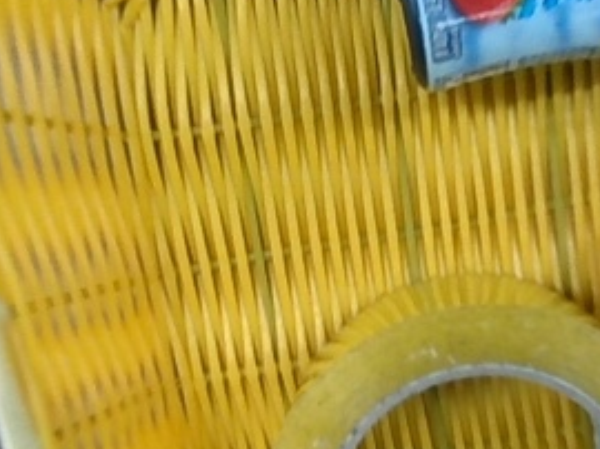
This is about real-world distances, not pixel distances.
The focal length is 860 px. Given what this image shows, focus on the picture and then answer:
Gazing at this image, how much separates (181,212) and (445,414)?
0.099 metres

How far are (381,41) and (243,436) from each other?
124 mm

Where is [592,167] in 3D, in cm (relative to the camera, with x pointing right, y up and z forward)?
(8.4, 1.7, 24.1)

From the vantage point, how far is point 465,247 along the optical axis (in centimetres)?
24.8

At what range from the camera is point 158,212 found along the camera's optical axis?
25.8 centimetres

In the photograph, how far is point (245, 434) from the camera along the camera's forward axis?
264 mm

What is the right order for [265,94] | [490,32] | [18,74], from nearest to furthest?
[490,32] < [18,74] < [265,94]

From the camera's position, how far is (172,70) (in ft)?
0.833

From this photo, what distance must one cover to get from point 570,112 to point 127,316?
0.451 ft

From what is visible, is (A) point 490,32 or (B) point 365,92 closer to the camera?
(A) point 490,32

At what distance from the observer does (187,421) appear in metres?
0.261

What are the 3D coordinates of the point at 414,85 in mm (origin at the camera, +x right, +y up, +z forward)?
(33, 39, 247)

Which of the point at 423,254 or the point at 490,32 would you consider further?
the point at 423,254

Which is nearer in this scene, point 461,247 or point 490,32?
point 490,32

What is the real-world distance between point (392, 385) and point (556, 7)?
3.79 inches

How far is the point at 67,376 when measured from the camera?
8.92 inches

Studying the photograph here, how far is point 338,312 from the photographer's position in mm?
255

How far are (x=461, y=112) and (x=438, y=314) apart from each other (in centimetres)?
6.8

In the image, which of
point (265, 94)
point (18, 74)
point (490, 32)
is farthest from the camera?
point (265, 94)

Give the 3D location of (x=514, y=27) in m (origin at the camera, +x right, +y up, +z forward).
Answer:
(0.050, 0.045, 0.200)

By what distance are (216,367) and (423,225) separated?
0.075m

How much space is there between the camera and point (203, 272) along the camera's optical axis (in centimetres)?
25.9

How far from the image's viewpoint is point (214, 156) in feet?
0.831
